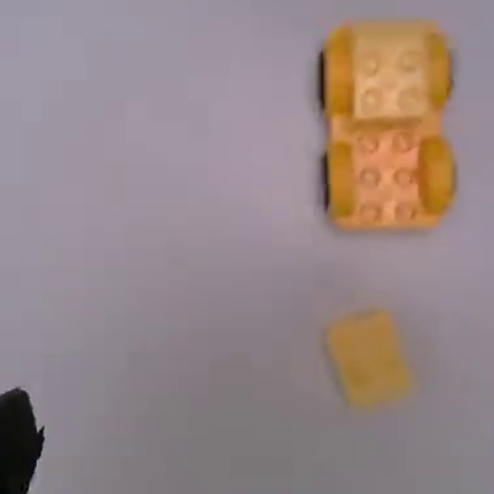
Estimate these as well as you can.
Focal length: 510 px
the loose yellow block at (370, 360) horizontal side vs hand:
right
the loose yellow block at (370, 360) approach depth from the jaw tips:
0.121 meters
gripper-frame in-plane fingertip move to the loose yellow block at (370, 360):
right 0.041 meters / down 0.089 meters
